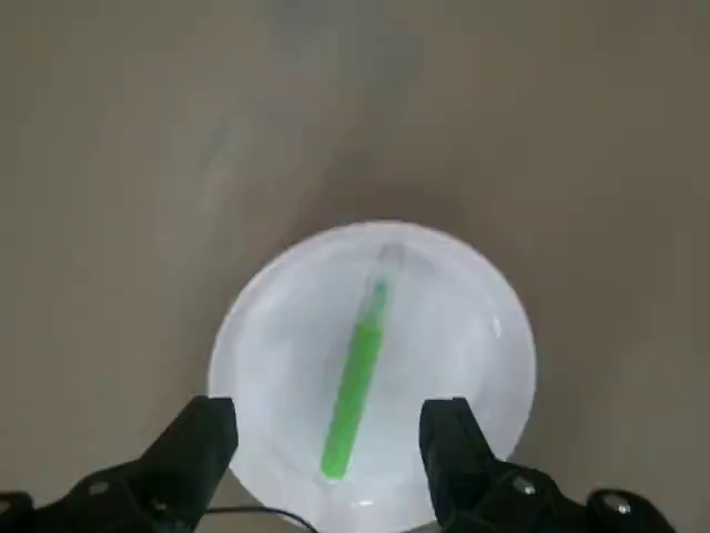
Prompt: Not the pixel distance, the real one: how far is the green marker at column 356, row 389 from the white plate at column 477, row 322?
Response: roughly 8 cm

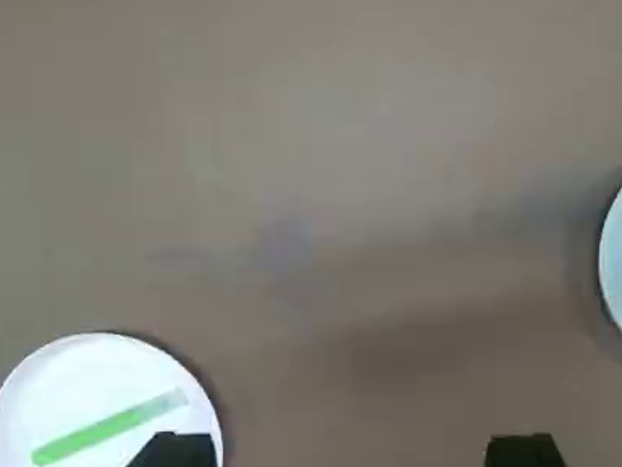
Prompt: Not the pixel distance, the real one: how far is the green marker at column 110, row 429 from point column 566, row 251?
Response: roughly 39 cm

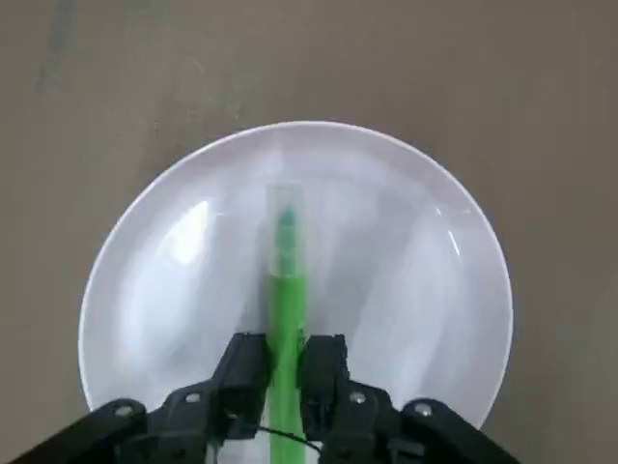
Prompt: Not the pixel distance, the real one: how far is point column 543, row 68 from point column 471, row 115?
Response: roughly 4 cm

